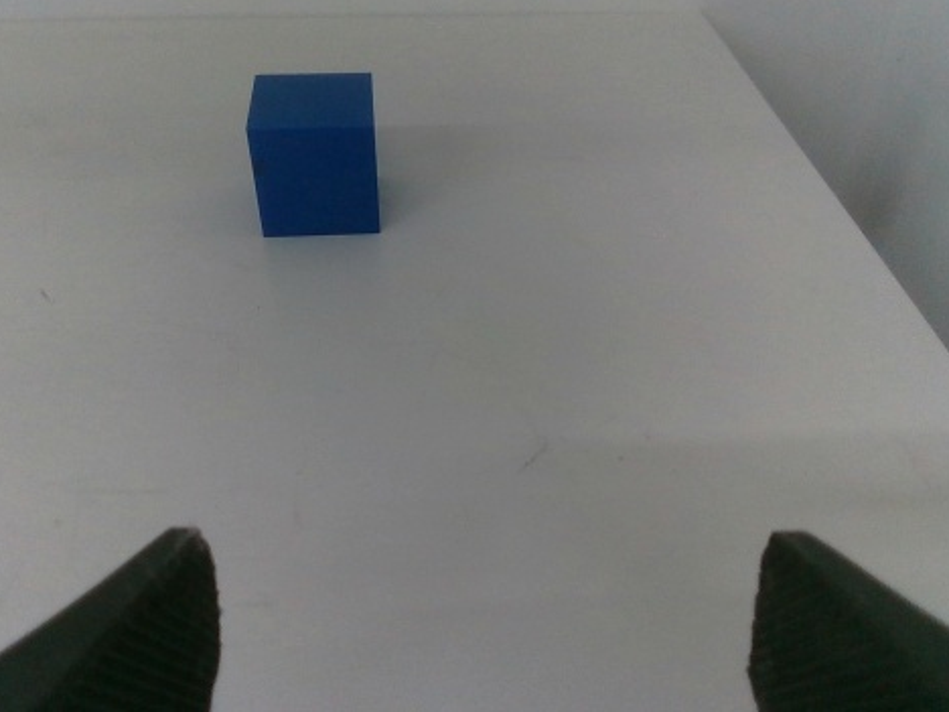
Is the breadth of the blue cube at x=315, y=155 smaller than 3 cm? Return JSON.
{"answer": false}
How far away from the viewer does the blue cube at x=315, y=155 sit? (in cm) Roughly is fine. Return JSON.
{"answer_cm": 37}
